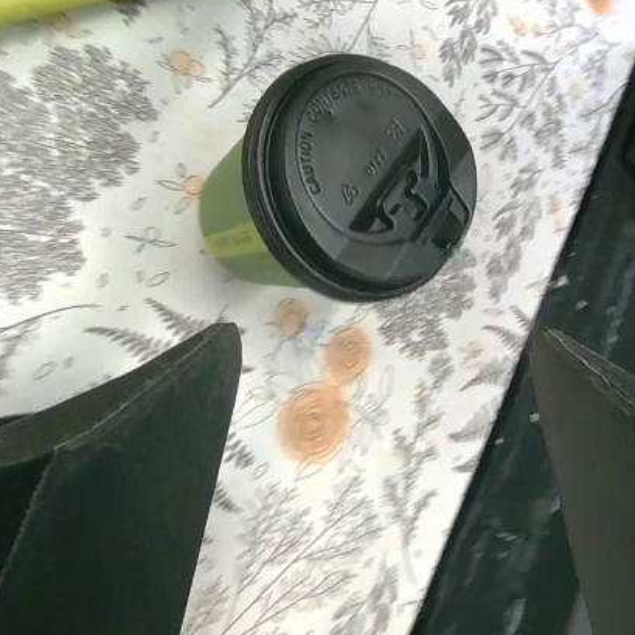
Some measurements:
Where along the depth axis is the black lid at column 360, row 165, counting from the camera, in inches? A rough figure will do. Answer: 8in or so.
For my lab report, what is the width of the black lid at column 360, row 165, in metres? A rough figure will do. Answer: It's about 0.08m across.
